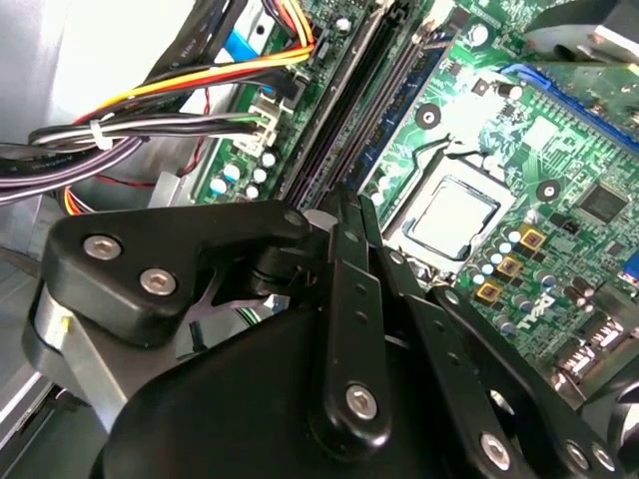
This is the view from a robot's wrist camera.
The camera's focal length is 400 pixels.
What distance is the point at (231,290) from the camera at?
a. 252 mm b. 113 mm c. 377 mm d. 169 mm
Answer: b.
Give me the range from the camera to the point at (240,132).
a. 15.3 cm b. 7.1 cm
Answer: a.
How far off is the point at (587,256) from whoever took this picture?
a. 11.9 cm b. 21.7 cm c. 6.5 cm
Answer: b.
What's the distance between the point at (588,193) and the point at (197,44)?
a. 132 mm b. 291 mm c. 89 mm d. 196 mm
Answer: d.
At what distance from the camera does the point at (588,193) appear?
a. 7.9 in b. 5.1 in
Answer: a.
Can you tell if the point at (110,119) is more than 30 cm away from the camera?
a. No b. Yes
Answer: a.
